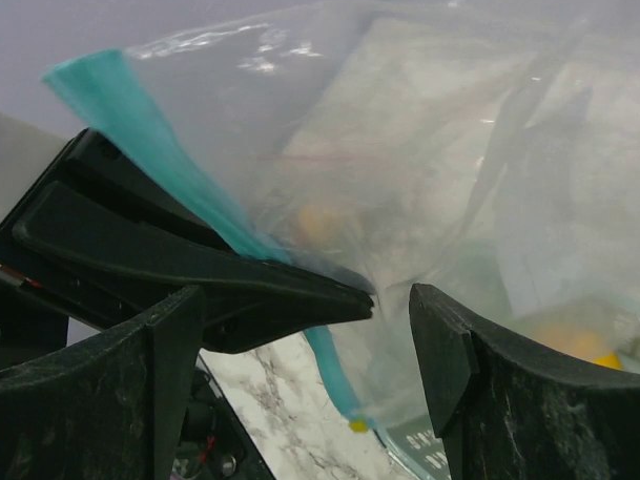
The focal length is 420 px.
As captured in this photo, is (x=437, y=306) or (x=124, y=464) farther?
(x=437, y=306)

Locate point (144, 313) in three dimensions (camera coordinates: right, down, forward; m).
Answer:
(-0.048, 0.020, 0.113)

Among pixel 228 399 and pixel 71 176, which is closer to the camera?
pixel 71 176

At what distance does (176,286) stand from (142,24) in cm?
58.3

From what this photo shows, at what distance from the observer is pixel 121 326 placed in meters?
0.104

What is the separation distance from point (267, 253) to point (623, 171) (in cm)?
47.5

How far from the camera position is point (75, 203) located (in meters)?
0.139

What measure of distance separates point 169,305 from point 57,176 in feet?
0.226

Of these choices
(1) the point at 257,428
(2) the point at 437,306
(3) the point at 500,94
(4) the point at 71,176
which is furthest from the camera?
(1) the point at 257,428

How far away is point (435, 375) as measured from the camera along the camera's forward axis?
116mm

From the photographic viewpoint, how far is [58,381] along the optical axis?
0.067 metres

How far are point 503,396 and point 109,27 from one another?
67.3 cm

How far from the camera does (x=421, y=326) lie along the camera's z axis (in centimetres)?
13.2

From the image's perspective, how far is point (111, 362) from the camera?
0.083m

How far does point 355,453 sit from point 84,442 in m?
0.522

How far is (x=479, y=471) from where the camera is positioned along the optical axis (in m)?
0.087

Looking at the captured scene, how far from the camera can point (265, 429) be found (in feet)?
2.026

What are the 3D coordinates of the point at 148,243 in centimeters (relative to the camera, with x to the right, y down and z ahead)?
(-6.0, 0.1, 14.5)

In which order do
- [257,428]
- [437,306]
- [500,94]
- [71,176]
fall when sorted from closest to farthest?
[437,306]
[71,176]
[500,94]
[257,428]

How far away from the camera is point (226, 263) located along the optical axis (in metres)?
0.151

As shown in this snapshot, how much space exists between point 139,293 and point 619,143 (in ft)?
1.762

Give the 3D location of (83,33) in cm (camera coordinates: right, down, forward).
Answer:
(-31.9, -27.9, 55.6)

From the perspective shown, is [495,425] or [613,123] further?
[613,123]
